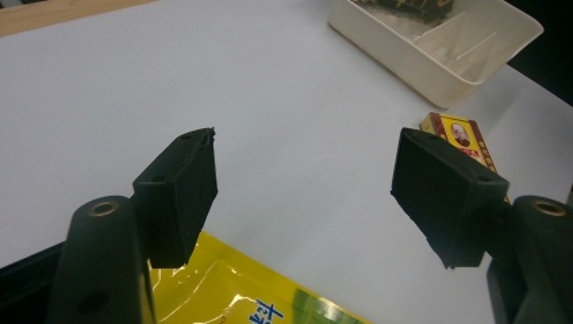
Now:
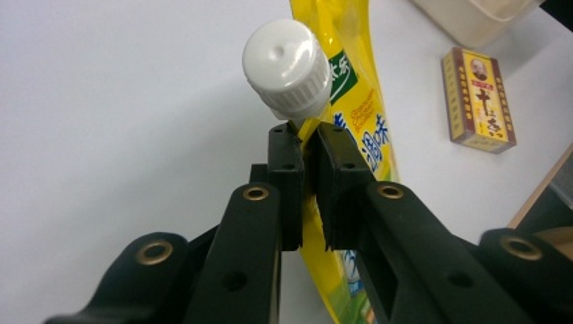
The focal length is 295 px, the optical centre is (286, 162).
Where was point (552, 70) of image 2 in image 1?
[527, 124]
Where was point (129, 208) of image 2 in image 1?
out of view
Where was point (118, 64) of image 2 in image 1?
[51, 171]
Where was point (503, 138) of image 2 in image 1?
hidden
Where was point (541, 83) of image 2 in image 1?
[520, 138]
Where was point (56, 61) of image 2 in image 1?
out of view
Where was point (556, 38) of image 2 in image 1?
[522, 90]
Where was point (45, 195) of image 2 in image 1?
out of view
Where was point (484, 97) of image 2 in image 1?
hidden
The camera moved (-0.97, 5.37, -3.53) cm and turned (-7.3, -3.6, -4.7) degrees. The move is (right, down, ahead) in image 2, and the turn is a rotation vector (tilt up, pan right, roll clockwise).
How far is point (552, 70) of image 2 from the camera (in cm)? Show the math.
Match in image 1: (527, 124)
Lens distortion: small
Without the rotation = (527, 124) rotated by (7.3, 3.6, 4.7) degrees = (570, 104)
Parallax in y = 104 - 70 = 34 px
Pixels from centre = 104 - 162 = -58 px
Depth = (focal length * move down - pixels from centre * move ahead) / parallax = (295 * 5.37 - (-58) * (-3.53)) / 34 = (1584.15 - 204.74) / 34 = 1379.41 / 34 = 40.6 cm
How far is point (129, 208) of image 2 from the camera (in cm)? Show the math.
Match in image 1: out of view, so can't triangulate
Depth by eye ≈ 21.2 cm
